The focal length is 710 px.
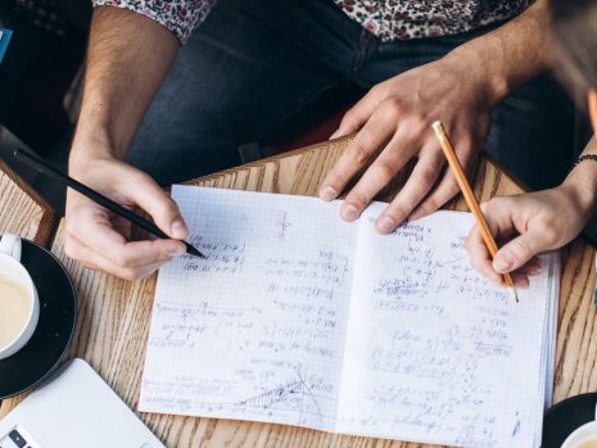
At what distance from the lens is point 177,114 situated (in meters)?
1.19

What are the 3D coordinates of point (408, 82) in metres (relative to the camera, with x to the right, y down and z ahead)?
(0.15, -0.19, 0.95)

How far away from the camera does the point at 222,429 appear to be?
799mm

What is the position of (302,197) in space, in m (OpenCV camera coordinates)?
(0.00, -0.03, 0.86)

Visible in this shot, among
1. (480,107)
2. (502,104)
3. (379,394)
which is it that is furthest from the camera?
(502,104)

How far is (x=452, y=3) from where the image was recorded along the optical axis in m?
1.07

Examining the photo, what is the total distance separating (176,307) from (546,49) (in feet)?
2.04

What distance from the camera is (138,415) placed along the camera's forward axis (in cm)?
80

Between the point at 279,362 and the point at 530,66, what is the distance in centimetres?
55

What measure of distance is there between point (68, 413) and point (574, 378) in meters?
0.57

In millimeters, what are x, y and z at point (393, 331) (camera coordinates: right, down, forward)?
(107, 122, 814)

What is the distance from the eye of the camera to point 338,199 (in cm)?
86

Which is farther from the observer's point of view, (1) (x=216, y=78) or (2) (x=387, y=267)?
(1) (x=216, y=78)

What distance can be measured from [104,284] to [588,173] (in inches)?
23.7

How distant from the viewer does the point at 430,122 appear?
36.1 inches

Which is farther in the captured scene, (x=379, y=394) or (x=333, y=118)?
(x=333, y=118)

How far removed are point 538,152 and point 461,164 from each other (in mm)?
316

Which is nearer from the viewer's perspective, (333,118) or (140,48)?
(140,48)

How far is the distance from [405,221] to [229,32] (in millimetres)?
538

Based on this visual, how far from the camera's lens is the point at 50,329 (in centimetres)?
81

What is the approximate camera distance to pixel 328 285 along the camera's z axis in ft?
2.72

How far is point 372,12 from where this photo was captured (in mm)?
1147

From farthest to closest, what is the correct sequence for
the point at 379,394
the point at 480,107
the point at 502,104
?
the point at 502,104, the point at 480,107, the point at 379,394
